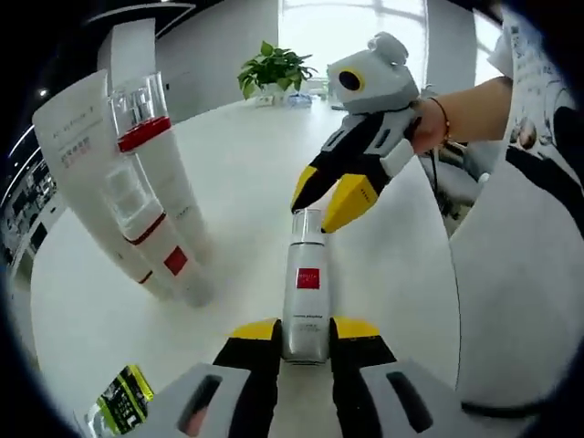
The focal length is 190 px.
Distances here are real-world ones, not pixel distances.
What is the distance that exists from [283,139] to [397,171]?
1.064 feet

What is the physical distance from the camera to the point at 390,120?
0.14 metres

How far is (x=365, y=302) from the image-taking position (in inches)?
5.31

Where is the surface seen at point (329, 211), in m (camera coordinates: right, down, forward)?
(0.021, -0.014, 0.136)

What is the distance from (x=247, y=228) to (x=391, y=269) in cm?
14.5

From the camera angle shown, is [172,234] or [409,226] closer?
[172,234]

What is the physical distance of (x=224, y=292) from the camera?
143 mm

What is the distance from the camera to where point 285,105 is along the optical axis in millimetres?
777

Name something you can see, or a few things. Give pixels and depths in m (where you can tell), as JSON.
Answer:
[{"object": "tall tube", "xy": [81, 155]}, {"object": "red-banded bottle", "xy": [155, 192]}, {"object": "smaller bottle", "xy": [141, 229], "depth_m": 0.074}, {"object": "green packet", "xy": [124, 399]}]

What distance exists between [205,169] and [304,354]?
1.082 feet

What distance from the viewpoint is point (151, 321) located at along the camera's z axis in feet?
0.38

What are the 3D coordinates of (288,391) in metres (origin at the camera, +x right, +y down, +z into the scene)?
(-0.007, 0.102, 0.091)

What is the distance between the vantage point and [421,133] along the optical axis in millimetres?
150

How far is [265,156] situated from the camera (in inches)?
12.75

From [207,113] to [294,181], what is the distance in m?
1.03

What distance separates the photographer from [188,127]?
657 millimetres

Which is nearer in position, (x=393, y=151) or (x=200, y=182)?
(x=393, y=151)

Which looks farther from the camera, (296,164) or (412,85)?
(296,164)
